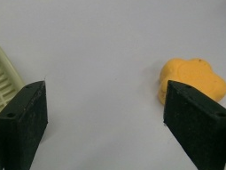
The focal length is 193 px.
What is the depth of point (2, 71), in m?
0.208
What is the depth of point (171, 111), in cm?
9.4
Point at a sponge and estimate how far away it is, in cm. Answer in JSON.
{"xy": [192, 79], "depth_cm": 18.9}
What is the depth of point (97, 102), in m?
0.211
